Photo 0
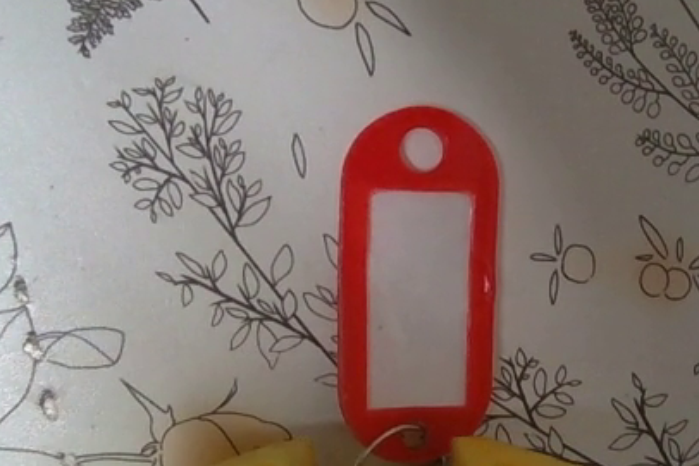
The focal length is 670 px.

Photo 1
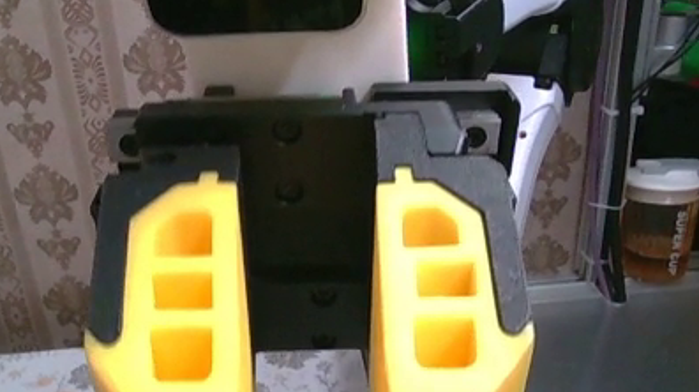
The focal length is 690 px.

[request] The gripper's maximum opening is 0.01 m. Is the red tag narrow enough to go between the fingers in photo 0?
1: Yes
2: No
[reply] 2
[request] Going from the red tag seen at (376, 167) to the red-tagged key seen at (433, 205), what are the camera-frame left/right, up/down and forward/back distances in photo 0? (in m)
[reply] 0.008 m to the right, 0.005 m down, 0.002 m forward
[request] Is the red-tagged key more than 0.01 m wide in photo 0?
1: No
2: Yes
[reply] 2
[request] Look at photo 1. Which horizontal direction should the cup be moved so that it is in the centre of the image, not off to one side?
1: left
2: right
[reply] 1
